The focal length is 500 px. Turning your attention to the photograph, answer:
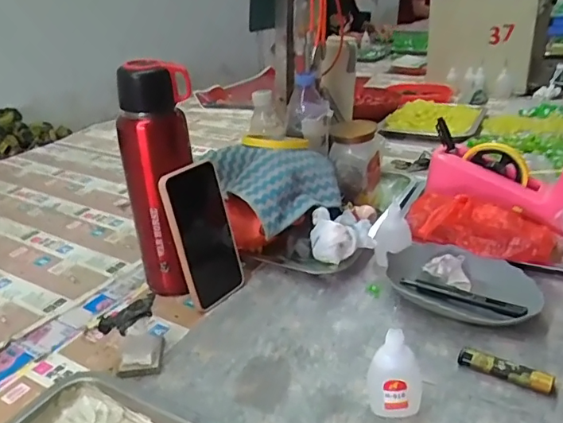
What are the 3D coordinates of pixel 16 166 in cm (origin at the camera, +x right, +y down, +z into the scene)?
(-54.1, -9.2, 102.5)

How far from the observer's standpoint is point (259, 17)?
2.641 ft

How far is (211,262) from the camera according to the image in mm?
691

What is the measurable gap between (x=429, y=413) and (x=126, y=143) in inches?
15.69

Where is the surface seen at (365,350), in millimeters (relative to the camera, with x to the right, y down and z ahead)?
(83, 138, 499)

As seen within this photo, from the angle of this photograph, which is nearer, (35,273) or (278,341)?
(278,341)

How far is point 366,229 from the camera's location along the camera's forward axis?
0.627 m

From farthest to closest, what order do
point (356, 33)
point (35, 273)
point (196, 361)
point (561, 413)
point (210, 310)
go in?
point (356, 33), point (35, 273), point (210, 310), point (196, 361), point (561, 413)

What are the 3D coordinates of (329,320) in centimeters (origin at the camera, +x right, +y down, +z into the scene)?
(5.2, 11.8, 54.7)

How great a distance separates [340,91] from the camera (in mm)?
1007

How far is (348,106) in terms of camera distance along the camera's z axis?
3.496 ft

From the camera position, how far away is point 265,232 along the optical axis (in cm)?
60.6

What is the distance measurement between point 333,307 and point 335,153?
0.257 metres

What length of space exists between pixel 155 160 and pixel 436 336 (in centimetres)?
34.5

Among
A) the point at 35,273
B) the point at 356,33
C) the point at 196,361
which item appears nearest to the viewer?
the point at 196,361

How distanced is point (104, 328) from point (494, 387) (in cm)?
36.3

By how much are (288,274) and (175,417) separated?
246 mm

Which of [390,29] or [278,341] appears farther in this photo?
[390,29]

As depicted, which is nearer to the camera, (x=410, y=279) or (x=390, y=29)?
(x=410, y=279)

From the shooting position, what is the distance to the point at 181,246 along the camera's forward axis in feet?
1.762

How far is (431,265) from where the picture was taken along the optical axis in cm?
59.8

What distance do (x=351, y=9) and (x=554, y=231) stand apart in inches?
79.03

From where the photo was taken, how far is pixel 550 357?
47.4 centimetres
